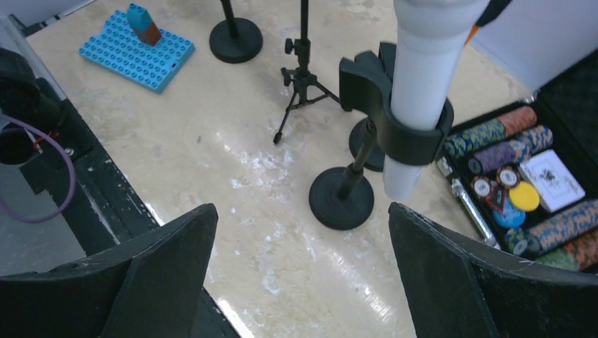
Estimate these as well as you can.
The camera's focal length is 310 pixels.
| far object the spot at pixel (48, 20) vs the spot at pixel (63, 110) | The spot at pixel (48, 20). |
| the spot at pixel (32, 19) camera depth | 0.673 meters. |
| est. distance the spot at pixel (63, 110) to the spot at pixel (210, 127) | 0.276 meters. |
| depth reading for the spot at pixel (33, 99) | 0.479 meters. |
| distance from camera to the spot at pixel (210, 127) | 0.570 meters. |
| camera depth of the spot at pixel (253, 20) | 0.658 meters. |
